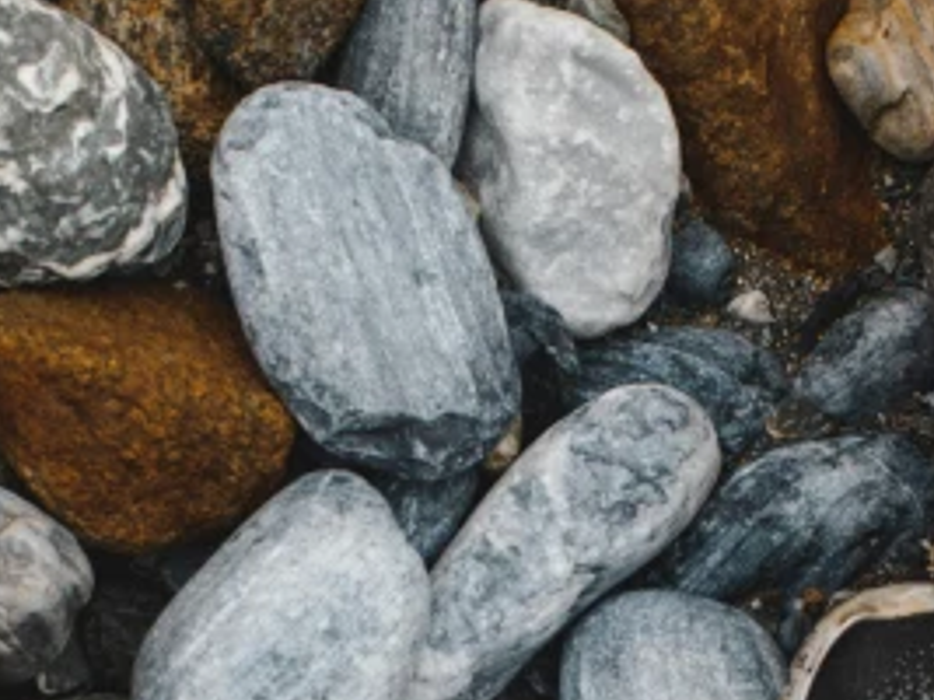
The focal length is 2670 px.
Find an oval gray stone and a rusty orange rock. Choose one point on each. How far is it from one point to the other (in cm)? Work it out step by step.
Oval gray stone: at (362, 285), depth ≈ 87.8 cm
Rusty orange rock: at (131, 411), depth ≈ 86.0 cm
Difference in the image plane ≈ 8.5 cm
Depth difference = 87.8 - 86.0 = 1.8 cm
Distance = √(difference in the image plane² + depth difference²) = √(8.5² + 1.8²) = 8.7 cm
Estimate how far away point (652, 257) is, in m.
0.934
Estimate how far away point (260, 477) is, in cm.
89.2
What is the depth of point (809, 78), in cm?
94.6
